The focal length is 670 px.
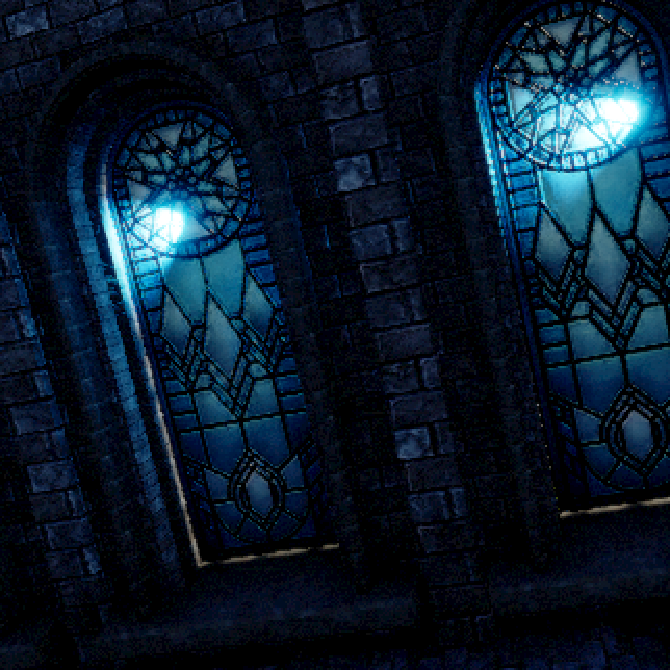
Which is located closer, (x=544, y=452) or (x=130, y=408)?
(x=544, y=452)

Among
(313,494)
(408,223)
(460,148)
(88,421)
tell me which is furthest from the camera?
(313,494)

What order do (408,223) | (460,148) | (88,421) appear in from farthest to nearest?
(88,421), (408,223), (460,148)

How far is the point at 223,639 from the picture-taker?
16.4ft

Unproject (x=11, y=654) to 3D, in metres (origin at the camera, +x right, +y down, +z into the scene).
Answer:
(-2.48, 2.45, 5.42)

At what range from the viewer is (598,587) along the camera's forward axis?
4349 mm

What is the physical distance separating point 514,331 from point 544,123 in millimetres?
1516

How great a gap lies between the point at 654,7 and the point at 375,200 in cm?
226

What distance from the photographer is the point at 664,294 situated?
4.65 meters

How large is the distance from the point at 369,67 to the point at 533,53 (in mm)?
1206

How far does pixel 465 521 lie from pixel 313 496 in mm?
1317

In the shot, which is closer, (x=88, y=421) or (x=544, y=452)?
(x=544, y=452)

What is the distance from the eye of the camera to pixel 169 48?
4.41 m

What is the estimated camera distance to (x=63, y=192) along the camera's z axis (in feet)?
16.4

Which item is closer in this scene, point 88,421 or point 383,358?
point 383,358

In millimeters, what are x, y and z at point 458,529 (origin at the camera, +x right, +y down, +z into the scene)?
(904, 1387, 4809)

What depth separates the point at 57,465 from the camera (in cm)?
541

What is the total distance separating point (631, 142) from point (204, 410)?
3856mm

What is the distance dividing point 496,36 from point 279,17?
5.00ft

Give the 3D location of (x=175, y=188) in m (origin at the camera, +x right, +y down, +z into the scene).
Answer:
(-1.24, -1.17, 5.28)

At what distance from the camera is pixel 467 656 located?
4863mm

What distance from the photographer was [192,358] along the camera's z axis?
5.51 m

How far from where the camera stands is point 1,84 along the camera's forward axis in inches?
197
